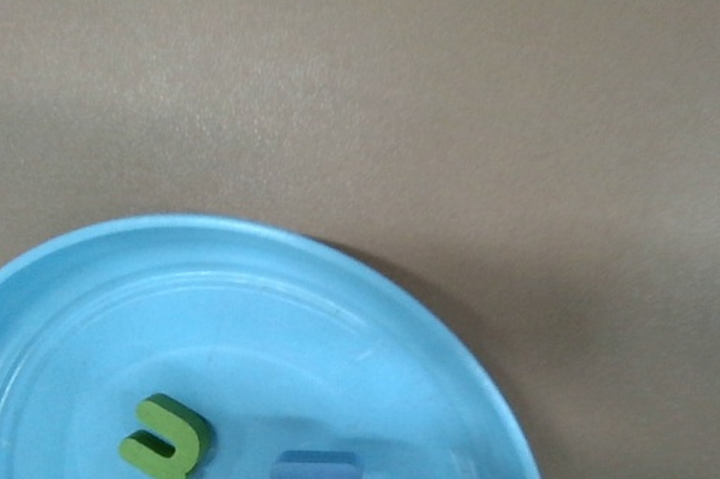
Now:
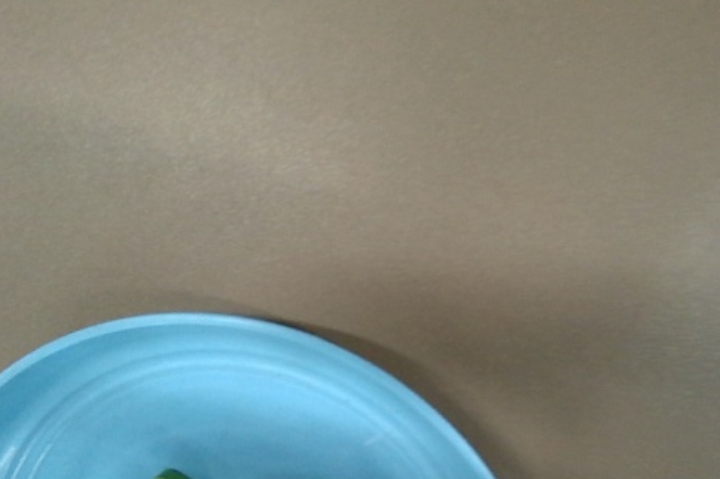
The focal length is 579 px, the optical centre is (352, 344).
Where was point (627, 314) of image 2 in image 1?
[639, 210]
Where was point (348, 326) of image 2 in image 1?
[338, 235]
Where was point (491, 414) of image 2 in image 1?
[493, 326]
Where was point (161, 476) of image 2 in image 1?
[148, 400]
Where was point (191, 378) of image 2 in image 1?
[175, 295]
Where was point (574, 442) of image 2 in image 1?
[584, 354]
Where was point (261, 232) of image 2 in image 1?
[243, 137]
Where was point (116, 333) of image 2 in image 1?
[91, 242]
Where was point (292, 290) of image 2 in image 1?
[278, 199]
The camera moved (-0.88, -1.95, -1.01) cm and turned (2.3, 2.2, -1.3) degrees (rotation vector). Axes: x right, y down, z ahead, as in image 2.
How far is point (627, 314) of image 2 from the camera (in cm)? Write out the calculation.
Same point in image 1: (639, 210)
Lens distortion: small
With the camera's turn undone = (639, 210) rotated by (-2.3, -2.2, 1.3) degrees = (612, 243)
Disparity in y = 243 - 314 = -71 px
Pixels from centre = 243 - 344 = -101 px
Depth = (focal length * move down - pixels from centre * move ahead) / disparity = (579 * (-1.95) - (-101) * (-1.01)) / (-71) = (-1129.05 - 102.01) / (-71) = -1231.06 / (-71) = 17.3 cm
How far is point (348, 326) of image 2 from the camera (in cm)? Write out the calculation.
Same point in image 1: (338, 235)
Lens distortion: small
With the camera's turn undone = (338, 235) rotated by (-2.3, -2.2, 1.3) degrees = (318, 258)
Disparity in y = 258 - 326 = -68 px
Pixels from centre = 258 - 344 = -86 px
Depth = (focal length * move down - pixels from centre * move ahead) / disparity = (579 * (-1.95) - (-86) * (-1.01)) / (-68) = (-1129.05 - 86.86) / (-68) = -1215.91 / (-68) = 17.9 cm
